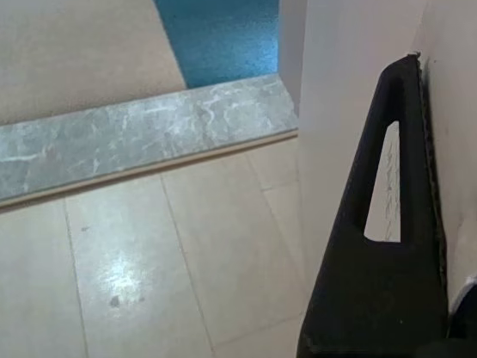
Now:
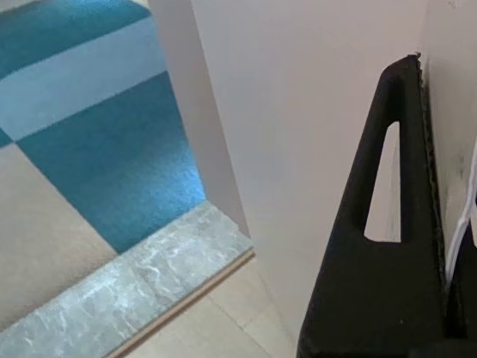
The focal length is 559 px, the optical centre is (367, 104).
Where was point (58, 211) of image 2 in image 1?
[154, 34]
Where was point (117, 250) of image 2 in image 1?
[187, 85]
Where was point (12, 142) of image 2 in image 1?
out of view
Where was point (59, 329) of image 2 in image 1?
[119, 128]
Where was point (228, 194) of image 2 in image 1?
[293, 76]
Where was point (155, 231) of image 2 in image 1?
[223, 81]
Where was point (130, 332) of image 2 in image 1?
[172, 155]
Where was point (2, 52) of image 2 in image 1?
out of view
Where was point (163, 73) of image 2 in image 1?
out of view
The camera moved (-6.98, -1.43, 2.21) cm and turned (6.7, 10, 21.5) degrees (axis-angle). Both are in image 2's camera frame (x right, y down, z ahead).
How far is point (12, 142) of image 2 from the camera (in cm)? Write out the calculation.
Same point in image 1: out of view, so can't triangulate
Depth by eye ≈ 166.5 cm
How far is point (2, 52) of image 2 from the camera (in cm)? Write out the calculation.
Same point in image 1: out of view, so can't triangulate
Depth by eye ≈ 211.7 cm
